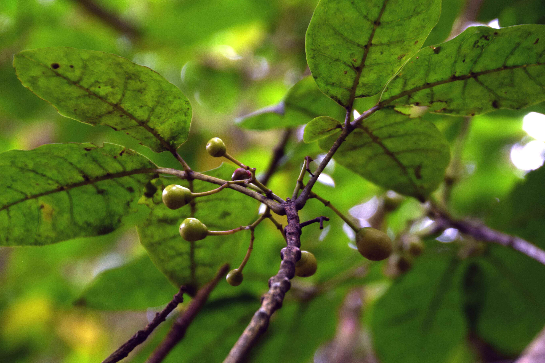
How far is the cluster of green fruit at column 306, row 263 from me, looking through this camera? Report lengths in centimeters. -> That's 16.8 cm.
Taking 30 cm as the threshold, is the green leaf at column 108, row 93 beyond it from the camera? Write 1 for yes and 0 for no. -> 0
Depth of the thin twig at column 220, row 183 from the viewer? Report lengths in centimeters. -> 17.0 cm.
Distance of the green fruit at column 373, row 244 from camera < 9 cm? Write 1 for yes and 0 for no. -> 0
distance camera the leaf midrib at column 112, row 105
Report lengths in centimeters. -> I'd say 17.3 cm.
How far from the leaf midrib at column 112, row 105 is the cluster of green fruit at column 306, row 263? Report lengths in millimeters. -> ~82 mm
